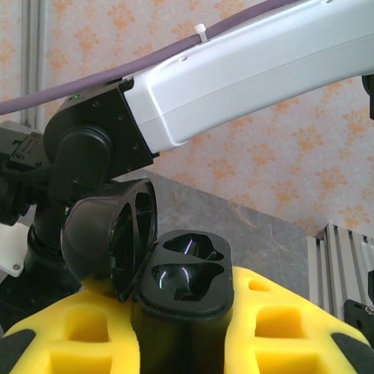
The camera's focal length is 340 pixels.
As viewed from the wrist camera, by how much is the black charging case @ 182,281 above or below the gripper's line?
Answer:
up 1.3 centimeters
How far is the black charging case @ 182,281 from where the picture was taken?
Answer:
about 7.9 centimeters
